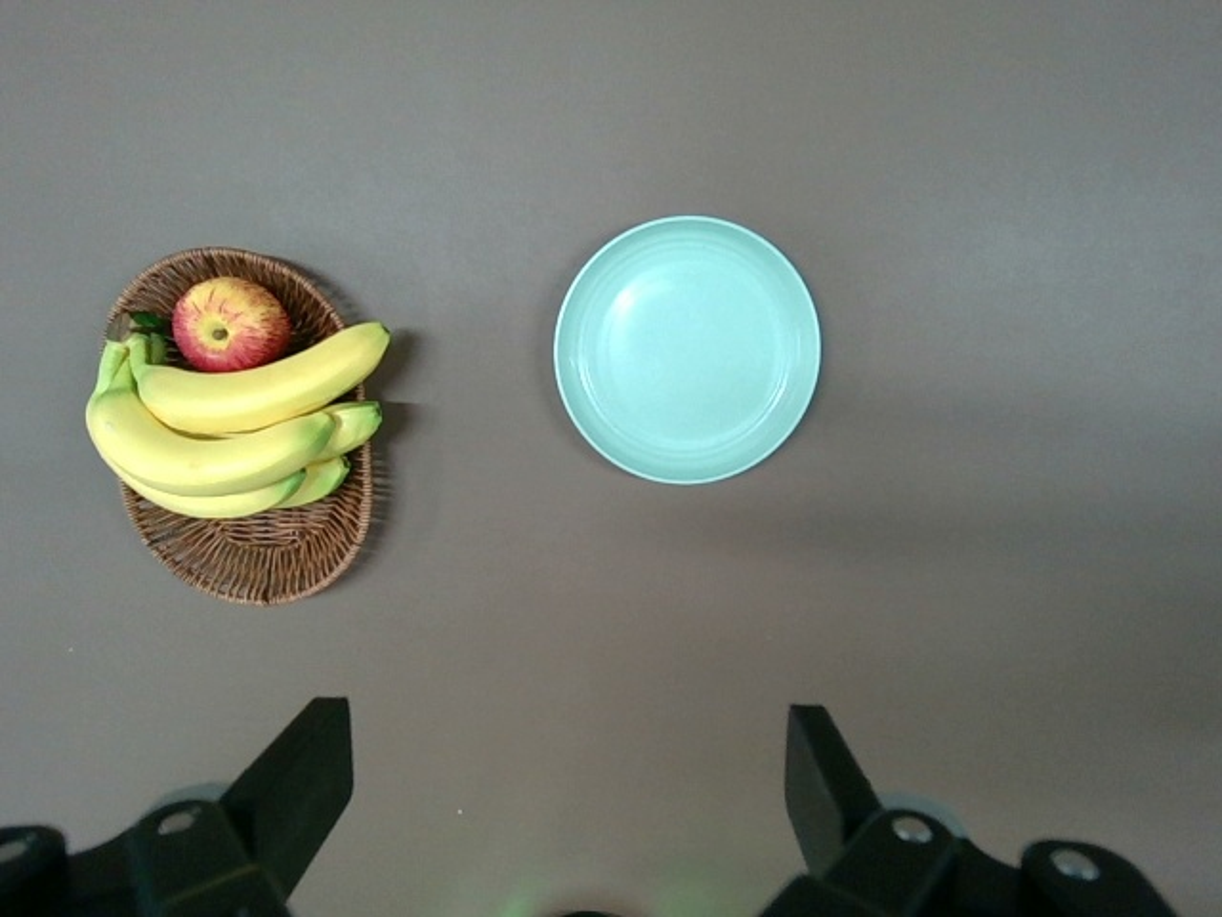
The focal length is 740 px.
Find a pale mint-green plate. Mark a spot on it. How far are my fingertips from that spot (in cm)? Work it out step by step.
Where the fingertips would meet: at (570, 746), depth ≈ 16.4 cm
Pale mint-green plate: at (690, 323), depth ≈ 56.9 cm
Forward = object depth − fingertip depth = 56.9 − 16.4 = 40.5 cm
Right of the fingertips ≈ 6.7 cm
Down from the fingertips ≈ -17.2 cm
Total distance = √(forward² + right² + down²) = √(40.5² + 6.7² + (-17.2)²) = 44.5 cm
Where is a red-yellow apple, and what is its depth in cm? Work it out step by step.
Location: (231, 325)
Edge pixels: (231, 277), (231, 369)
Size in pixels = 369 − 277 = 92 px
Actual size ≈ 6.4 cm
Distance from the camera = focal length × actual size ÷ size in pixels = 740 × 6.4 ÷ 92 = 51.5 cm
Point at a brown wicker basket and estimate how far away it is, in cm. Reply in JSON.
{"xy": [277, 554], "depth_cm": 61.3}
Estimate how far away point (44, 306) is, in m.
0.588
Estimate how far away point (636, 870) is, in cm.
67.9
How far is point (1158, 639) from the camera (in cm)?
61.4
